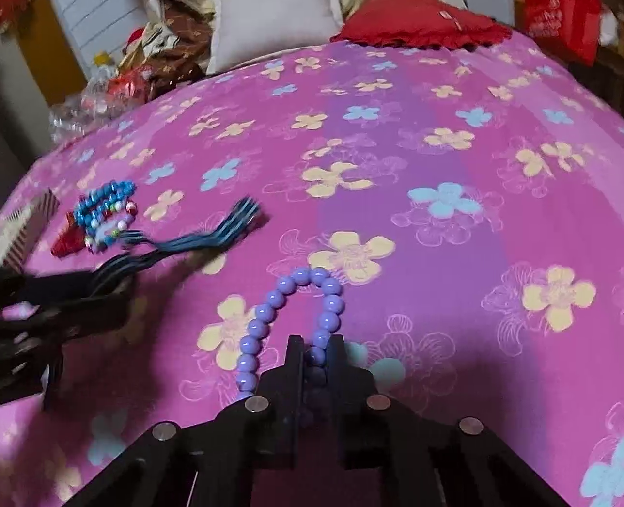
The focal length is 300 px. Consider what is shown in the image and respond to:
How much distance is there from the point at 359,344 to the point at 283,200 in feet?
0.387

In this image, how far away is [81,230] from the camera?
0.811 feet

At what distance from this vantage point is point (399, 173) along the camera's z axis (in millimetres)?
201

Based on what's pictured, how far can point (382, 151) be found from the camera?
0.222m

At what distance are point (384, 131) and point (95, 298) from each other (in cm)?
24.7

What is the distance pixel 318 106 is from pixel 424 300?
0.260 meters

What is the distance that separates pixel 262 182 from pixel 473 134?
0.186m

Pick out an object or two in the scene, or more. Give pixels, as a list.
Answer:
- red cushion (421, 22)
- lilac bead bracelet (278, 301)

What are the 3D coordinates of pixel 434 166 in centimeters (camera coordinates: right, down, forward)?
(8.9, -6.4, 19.8)

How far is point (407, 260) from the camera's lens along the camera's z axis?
152 mm

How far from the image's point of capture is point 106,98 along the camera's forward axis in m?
0.743

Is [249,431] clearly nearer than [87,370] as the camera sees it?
Yes

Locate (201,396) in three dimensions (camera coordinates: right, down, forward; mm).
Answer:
(-54, 69, 126)

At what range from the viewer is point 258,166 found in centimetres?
24.5

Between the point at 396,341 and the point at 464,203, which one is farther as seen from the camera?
the point at 464,203

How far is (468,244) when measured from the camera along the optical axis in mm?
150

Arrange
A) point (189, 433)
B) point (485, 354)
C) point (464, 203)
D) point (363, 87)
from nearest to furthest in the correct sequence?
point (189, 433)
point (485, 354)
point (464, 203)
point (363, 87)

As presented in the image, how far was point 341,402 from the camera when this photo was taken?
77mm
